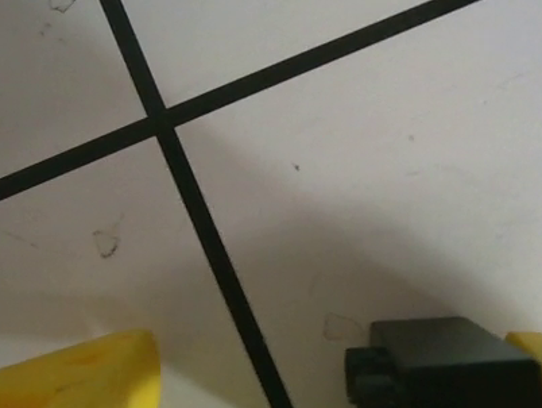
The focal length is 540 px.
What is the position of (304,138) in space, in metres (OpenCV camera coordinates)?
(0.007, -0.013, 0.104)

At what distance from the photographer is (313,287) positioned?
10.3 cm

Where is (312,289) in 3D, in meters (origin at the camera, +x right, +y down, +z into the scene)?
(0.008, 0.016, 0.103)

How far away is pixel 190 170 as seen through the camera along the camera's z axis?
0.104 meters

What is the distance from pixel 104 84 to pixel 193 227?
0.107ft

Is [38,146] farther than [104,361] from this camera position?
Yes

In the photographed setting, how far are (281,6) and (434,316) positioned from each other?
0.068 meters

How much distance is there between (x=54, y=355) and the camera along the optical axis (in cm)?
8.5

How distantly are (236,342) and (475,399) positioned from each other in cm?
4.7

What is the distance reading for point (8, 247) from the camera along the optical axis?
10.5cm

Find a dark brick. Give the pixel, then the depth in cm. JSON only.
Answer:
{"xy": [450, 395], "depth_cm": 7.2}

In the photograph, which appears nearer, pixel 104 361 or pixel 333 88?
pixel 104 361

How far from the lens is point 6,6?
0.347 feet

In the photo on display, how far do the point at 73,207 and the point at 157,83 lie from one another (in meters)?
0.028

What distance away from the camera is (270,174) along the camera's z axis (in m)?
0.104

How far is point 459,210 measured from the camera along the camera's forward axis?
0.103m

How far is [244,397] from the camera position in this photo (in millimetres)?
103
